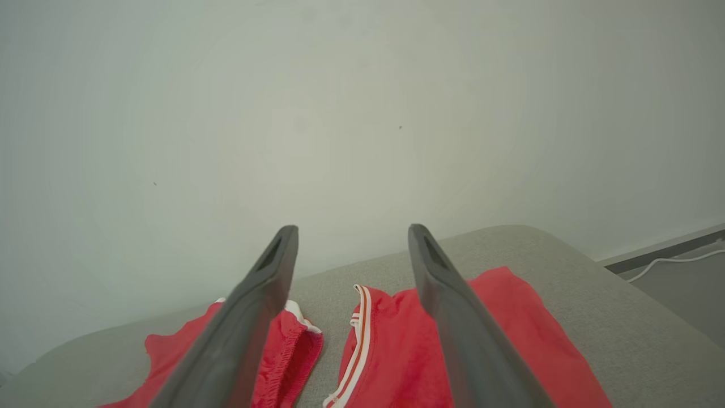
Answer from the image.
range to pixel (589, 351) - 23.3 cm
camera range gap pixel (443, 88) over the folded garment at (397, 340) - 28.4 cm
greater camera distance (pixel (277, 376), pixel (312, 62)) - pixel (312, 62)
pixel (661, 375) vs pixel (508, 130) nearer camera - pixel (661, 375)
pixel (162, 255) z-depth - 64.8 cm
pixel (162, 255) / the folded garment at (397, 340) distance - 63.4 cm
